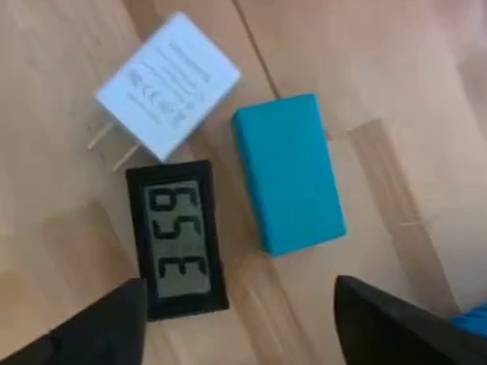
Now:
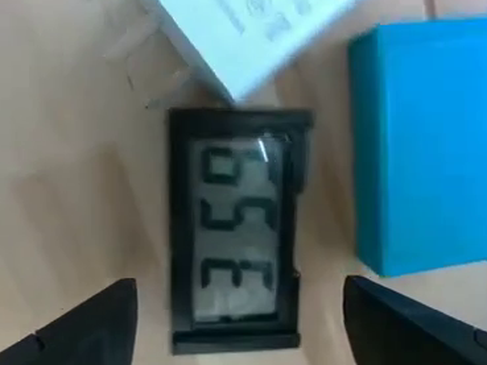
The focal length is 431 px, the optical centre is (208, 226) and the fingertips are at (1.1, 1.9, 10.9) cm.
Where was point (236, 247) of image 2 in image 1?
[179, 248]
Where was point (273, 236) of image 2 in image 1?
[201, 239]
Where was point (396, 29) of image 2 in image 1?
[249, 109]
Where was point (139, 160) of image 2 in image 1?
[113, 204]
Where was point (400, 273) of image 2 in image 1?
[284, 252]
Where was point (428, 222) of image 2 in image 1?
[293, 217]
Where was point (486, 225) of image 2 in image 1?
[331, 215]
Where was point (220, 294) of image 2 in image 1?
[173, 281]
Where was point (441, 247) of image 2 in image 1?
[306, 231]
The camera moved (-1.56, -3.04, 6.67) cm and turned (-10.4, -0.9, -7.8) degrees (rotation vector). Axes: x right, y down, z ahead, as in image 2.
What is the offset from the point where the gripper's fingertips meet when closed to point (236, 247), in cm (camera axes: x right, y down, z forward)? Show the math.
Match in image 1: (179, 248)
Lens distortion: small
With the camera's turn undone = (179, 248) rotated by (10.4, 0.9, 7.8) degrees = (188, 166)
Parallax in y = 166 - 247 = -81 px
Pixels from centre = 166 - 226 = -60 px
Depth = (focal length * move down - pixels from centre * move ahead) / parallax = (431 * (-3.04) - (-60) * 6.67) / (-81) = (-1310.24 - (-400.2)) / (-81) = -910.04 / (-81) = 11.2 cm
Right of the camera = (x - centre x) * depth / focal length = (236 - 208) * 11.2 / 431 = 0.7 cm
Down from the camera = (y - centre y) * depth / focal length = (247 - 226) * 11.2 / 431 = 0.5 cm
From the fingertips = (right, down, depth) - fingertips = (0.7, 0.5, 11.2) - (1.1, 1.9, 10.9) = (-0.4, -1.4, 0.3) cm
Between the fingers? maybe
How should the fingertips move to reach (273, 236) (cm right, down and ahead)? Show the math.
Match in image 1: (201, 239)
Lens distortion: small
With the camera's turn undone = (201, 239) rotated by (10.4, 0.9, 7.8) degrees = (211, 160)
Parallax in y = 160 - 236 = -76 px
Pixels from centre = 160 - 226 = -66 px
Depth = (focal length * move down - pixels from centre * move ahead) / parallax = (431 * (-3.04) - (-66) * 6.67) / (-76) = (-1310.24 - (-440.22)) / (-76) = -870.02 / (-76) = 11.4 cm
Right of the camera = (x - centre x) * depth / focal length = (273 - 208) * 11.4 / 431 = 1.7 cm
Down from the camera = (y - centre y) * depth / focal length = (236 - 226) * 11.4 / 431 = 0.3 cm
From the fingertips = (right, down, depth) - fingertips = (1.7, 0.3, 11.4) - (1.1, 1.9, 10.9) = (0.6, -1.6, 0.5) cm
Between the fingers? maybe
